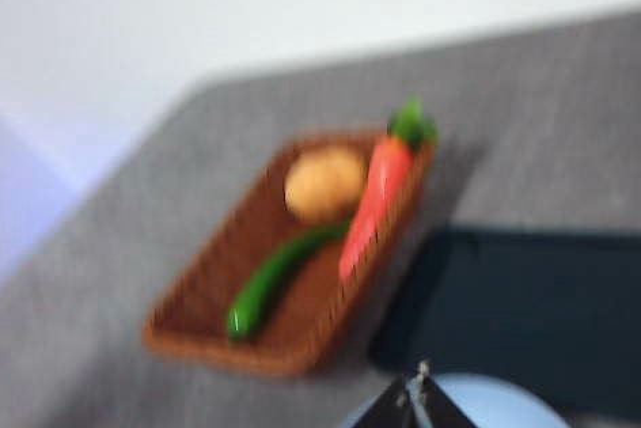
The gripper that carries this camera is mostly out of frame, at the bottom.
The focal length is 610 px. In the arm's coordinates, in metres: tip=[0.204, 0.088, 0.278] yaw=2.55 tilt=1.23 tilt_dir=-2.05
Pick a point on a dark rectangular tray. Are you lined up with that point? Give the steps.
Dark rectangular tray: pixel (571, 318)
Spot straight below the gripper: below the image
Error right in the image ≈ 0.043 m
Error up in the image ≈ 0.241 m
Image right, in the arm's axes = (cos(yaw), sin(yaw)) = (cos(2.55), sin(2.55)) = (-0.830, 0.558)
Image up, in the arm's axes = (-sin(yaw), cos(yaw)) = (-0.558, -0.830)
Move = error right × image right + error up × image up = 0.043 × (-0.830, 0.558) + 0.241 × (-0.558, -0.830) = (-0.170, -0.176) m
New position = tip + move = (0.204, 0.088) + (-0.170, -0.176) = (0.034, -0.088) m
Distance to move = √((-0.170)² + (-0.176)²) = 0.245 m
Lined up (within 0.02 m)? 0.245 ≥ 0.02, so no
